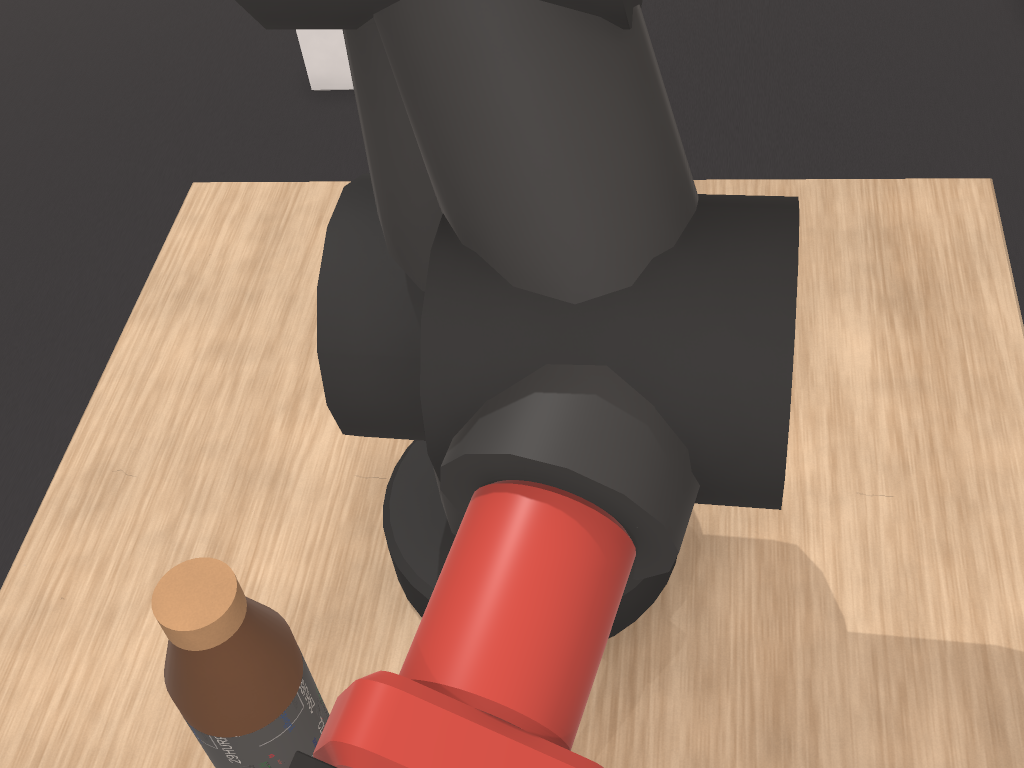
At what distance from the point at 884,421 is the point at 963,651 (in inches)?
5.28

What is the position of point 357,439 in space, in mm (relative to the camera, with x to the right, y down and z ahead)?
(-83, 30, 657)

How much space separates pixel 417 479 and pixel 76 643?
182 mm

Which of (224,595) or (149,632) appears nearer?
(224,595)

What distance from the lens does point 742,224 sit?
390mm

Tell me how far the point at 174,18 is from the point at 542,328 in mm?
2009

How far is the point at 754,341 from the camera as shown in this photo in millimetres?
370

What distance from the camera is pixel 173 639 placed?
1.382 ft

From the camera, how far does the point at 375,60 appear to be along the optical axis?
0.385 metres

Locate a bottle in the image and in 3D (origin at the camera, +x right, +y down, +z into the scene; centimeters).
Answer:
[235, 669], at (-9.8, 10.1, 43.3)

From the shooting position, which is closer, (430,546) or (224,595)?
(224,595)

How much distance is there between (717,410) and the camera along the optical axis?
37.6cm

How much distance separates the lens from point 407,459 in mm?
598

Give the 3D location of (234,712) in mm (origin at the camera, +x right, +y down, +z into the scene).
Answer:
(-100, 118, 439)

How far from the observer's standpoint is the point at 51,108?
2029 millimetres

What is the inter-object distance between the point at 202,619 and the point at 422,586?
0.488 ft

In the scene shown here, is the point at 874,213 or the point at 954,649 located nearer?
the point at 954,649

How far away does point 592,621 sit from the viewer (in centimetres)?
36.6
